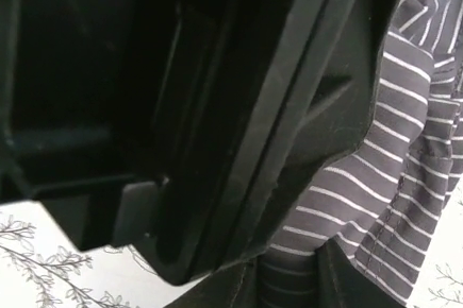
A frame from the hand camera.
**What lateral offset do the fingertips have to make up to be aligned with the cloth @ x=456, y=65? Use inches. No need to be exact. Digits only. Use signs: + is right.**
2

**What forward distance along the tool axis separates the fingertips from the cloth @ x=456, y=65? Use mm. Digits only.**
40

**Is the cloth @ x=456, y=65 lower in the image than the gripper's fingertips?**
no

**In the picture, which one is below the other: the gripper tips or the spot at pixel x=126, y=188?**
the gripper tips

